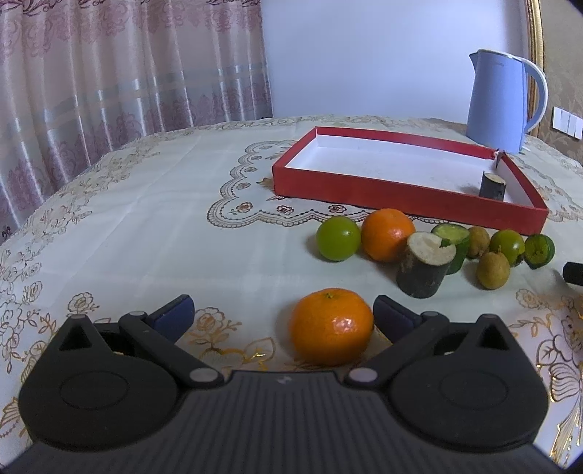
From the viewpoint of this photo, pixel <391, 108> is 41.5 inches away.
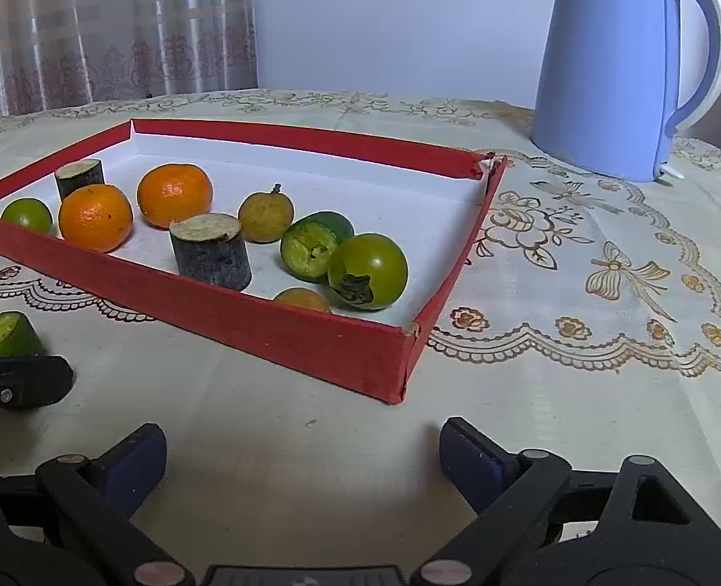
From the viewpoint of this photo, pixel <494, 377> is 7.5 inches away.
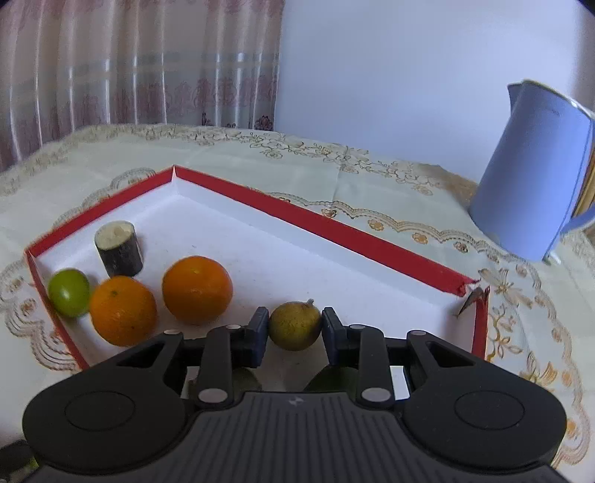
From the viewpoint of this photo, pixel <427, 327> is 7.2 inches away.
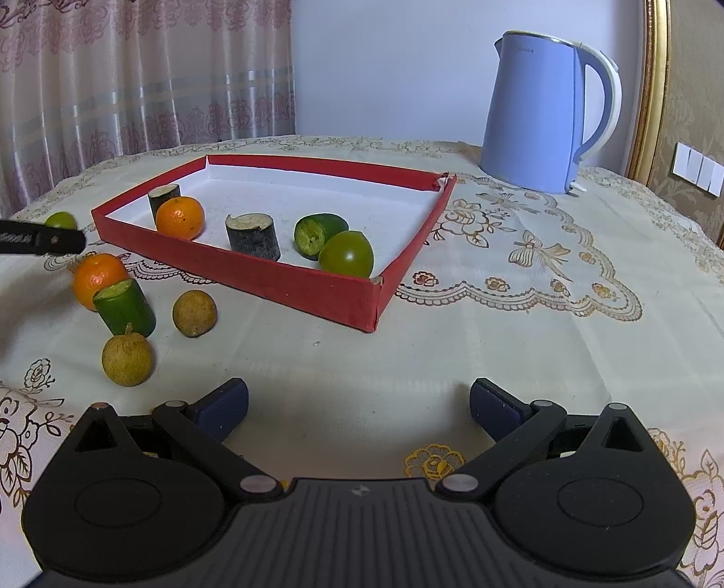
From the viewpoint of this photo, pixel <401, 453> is 5.1 inches away.
